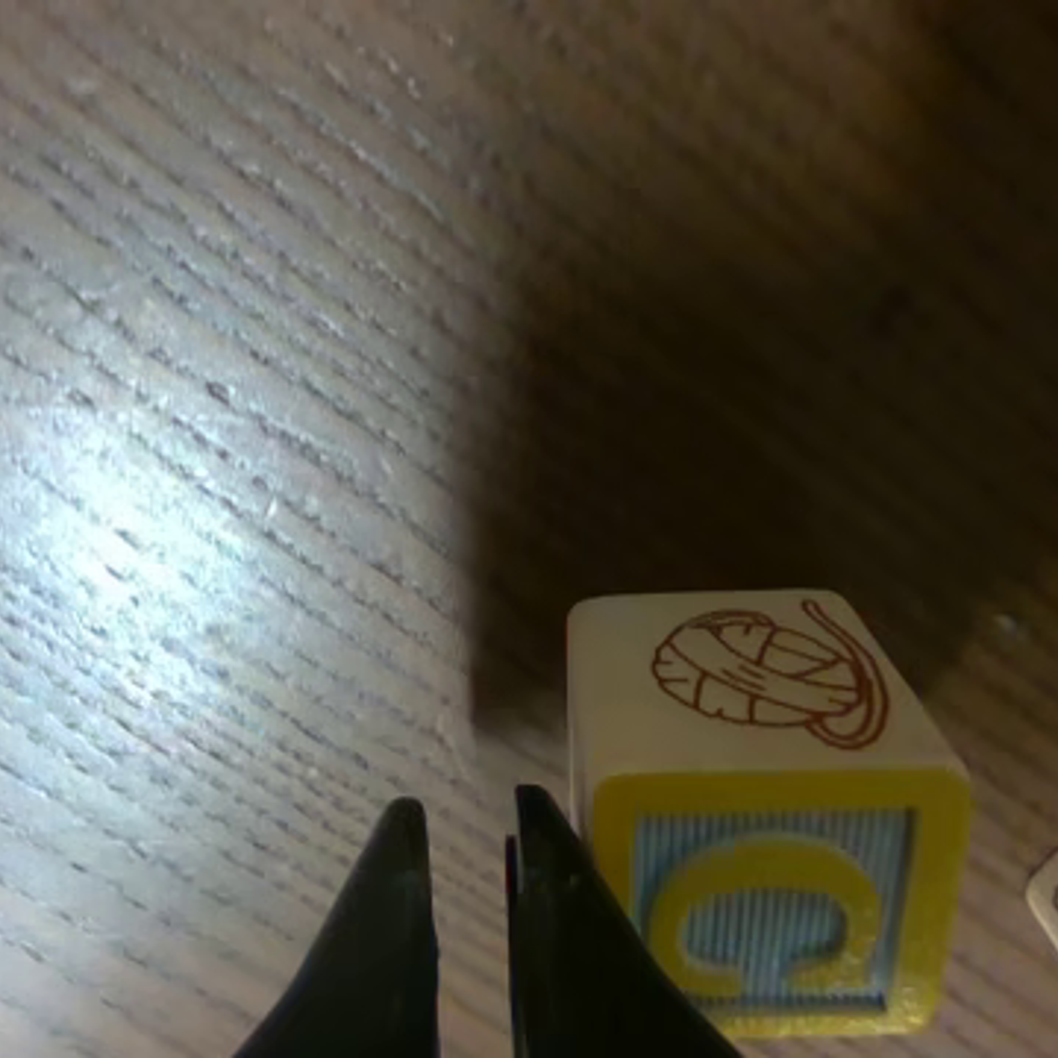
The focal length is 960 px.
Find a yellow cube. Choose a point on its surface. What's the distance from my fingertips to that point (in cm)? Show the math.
Where the fingertips would meet: pixel (441, 875), depth ≈ 9.5 cm
Yellow cube: pixel (768, 777), depth ≈ 7.6 cm
Forward = object depth - fingertip depth = 7.6 - 9.5 = -1.9 cm
Right of the fingertips ≈ 2.6 cm
Down from the fingertips ≈ -1.5 cm
Total distance = sqrt(forward^2 + right^2 + down^2) = sqrt((-1.9)^2 + 2.6^2 + (-1.5)^2) = 3.6 cm
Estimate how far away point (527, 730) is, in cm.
11.0
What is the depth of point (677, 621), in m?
0.097
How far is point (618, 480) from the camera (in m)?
0.098
